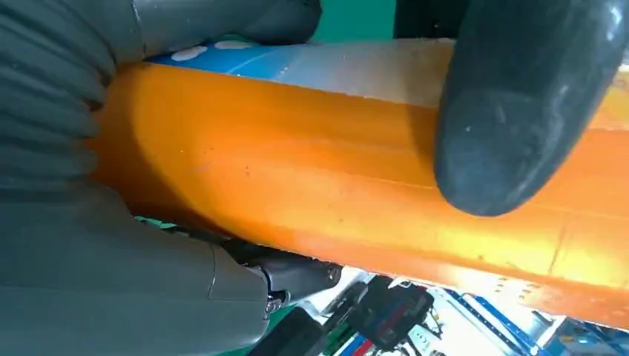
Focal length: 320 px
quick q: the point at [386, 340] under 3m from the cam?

yes

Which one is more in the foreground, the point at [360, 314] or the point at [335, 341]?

the point at [360, 314]

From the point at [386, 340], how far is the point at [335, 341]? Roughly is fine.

0.6m

